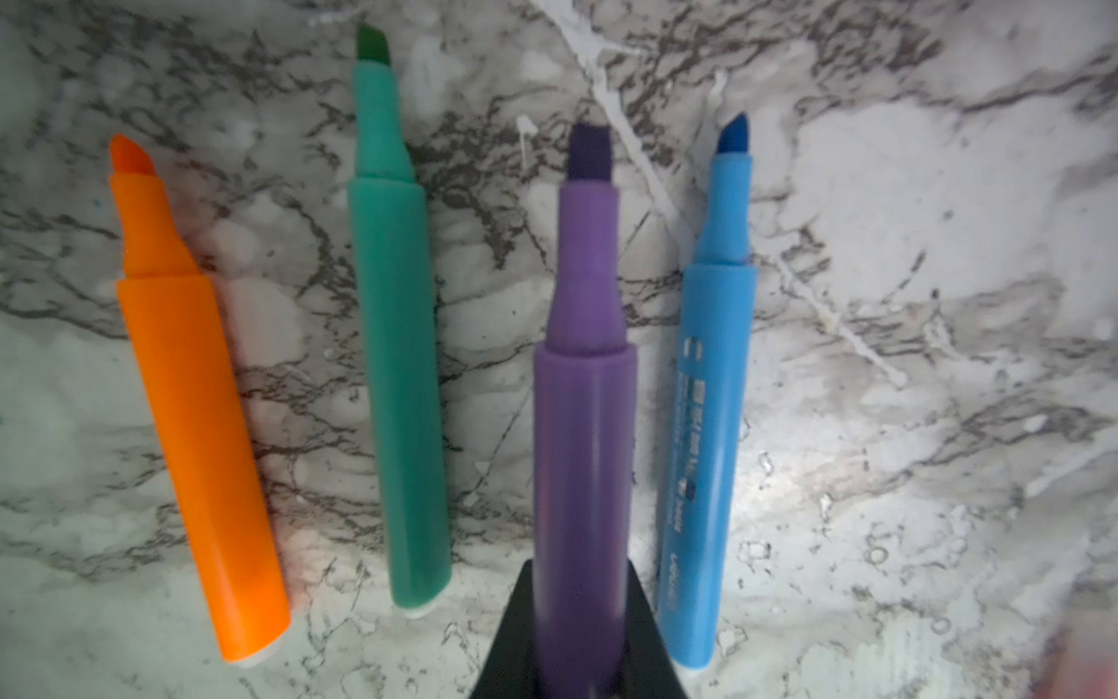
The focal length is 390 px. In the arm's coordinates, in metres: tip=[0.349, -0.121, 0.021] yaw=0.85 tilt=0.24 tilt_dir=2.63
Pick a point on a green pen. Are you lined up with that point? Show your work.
Green pen: pixel (386, 195)
Where the gripper would land: (574, 539)
Gap right in the image: about -0.036 m
Gap up in the image: about 0.082 m
Image right, in the arm's axes = (cos(yaw), sin(yaw)) = (cos(0.85), sin(0.85)) = (0.660, 0.751)
Image up, in the arm's axes = (-sin(yaw), cos(yaw)) = (-0.751, 0.660)
Move = gap right * image right + gap up * image up = -0.036 * (0.660, 0.751) + 0.082 * (-0.751, 0.660) = (-0.085, 0.027) m
Goal = tip + move = (0.349, -0.121) + (-0.085, 0.027) = (0.264, -0.094) m
Length of the move = sqrt((-0.085)^2 + 0.027^2) = 0.089 m
Lined up (within 0.02 m)? 0.089 >= 0.02, so no
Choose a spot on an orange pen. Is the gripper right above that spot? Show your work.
Orange pen: pixel (165, 292)
Where the gripper would land: (574, 539)
Gap right in the image: about -0.088 m
Gap up in the image: about 0.065 m
Image right, in the arm's axes = (cos(yaw), sin(yaw)) = (cos(0.85), sin(0.85)) = (0.660, 0.751)
Image up, in the arm's axes = (-sin(yaw), cos(yaw)) = (-0.751, 0.660)
Move = gap right * image right + gap up * image up = -0.088 * (0.660, 0.751) + 0.065 * (-0.751, 0.660) = (-0.107, -0.023) m
Goal = tip + move = (0.349, -0.121) + (-0.107, -0.023) = (0.242, -0.144) m
Length of the move = sqrt((-0.107)^2 + (-0.023)^2) = 0.109 m
Lined up (within 0.02 m)? 0.109 >= 0.02, so no
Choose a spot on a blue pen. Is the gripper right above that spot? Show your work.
Blue pen: pixel (720, 278)
Where the gripper would land: (574, 539)
Gap right in the image: about 0.029 m
Gap up in the image: about 0.067 m
Image right, in the arm's axes = (cos(yaw), sin(yaw)) = (cos(0.85), sin(0.85)) = (0.660, 0.751)
Image up, in the arm's axes = (-sin(yaw), cos(yaw)) = (-0.751, 0.660)
Move = gap right * image right + gap up * image up = 0.029 * (0.660, 0.751) + 0.067 * (-0.751, 0.660) = (-0.031, 0.066) m
Goal = tip + move = (0.349, -0.121) + (-0.031, 0.066) = (0.318, -0.055) m
Length of the move = sqrt((-0.031)^2 + 0.066^2) = 0.073 m
Lined up (within 0.02 m)? 0.073 >= 0.02, so no
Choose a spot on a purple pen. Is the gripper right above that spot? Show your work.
Purple pen: pixel (580, 620)
Where the gripper would land: (574, 539)
Gap right in the image: about 0.002 m
Gap up in the image: about 0.023 m, after correcting for the viewing angle (in raw pixels, the point is below the landing spot)
Image right, in the arm's axes = (cos(yaw), sin(yaw)) = (cos(0.85), sin(0.85)) = (0.660, 0.751)
Image up, in the arm's axes = (-sin(yaw), cos(yaw)) = (-0.751, 0.660)
Move = gap right * image right + gap up * image up = 0.002 * (0.660, 0.751) + 0.023 * (-0.751, 0.660) = (-0.016, 0.017) m
Goal = tip + move = (0.349, -0.121) + (-0.016, 0.017) = (0.333, -0.104) m
Length of the move = sqrt((-0.016)^2 + 0.017^2) = 0.023 m
Lined up (within 0.02 m)? 0.023 >= 0.02, so no
